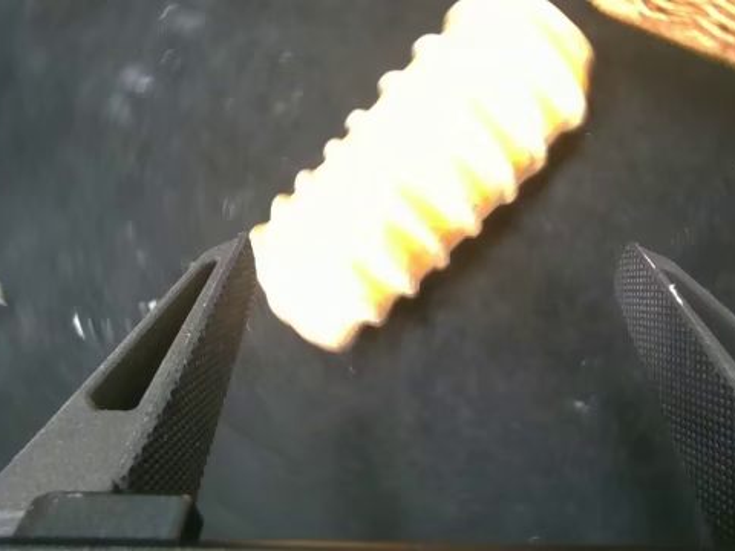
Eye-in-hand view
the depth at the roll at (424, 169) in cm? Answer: 16.7
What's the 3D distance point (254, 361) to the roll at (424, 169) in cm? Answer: 10.5
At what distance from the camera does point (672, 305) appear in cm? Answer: 9.9
